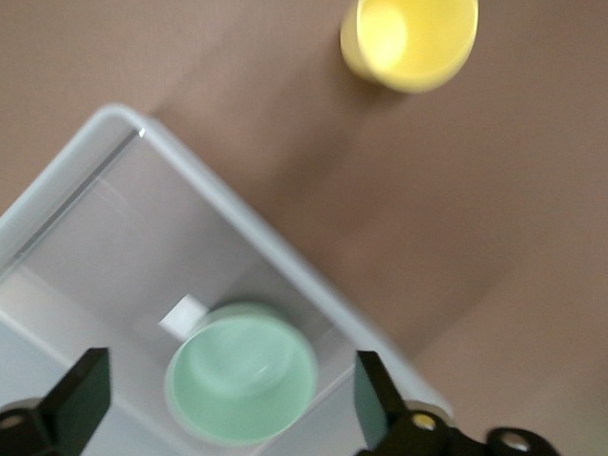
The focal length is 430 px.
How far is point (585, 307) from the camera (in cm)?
40.7
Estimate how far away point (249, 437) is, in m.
0.371
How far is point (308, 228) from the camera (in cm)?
36.6
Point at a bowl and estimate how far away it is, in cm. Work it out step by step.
Pixel: (241, 375)
Edges: (195, 436), (288, 324)
Size in the image = √((288 - 195)² + (436 - 324)²) = 146 px
Physical size ≈ 12.4 cm
Depth = focal length · physical size / size in the image = 430 · 12.4 / 146 = 36.5 cm
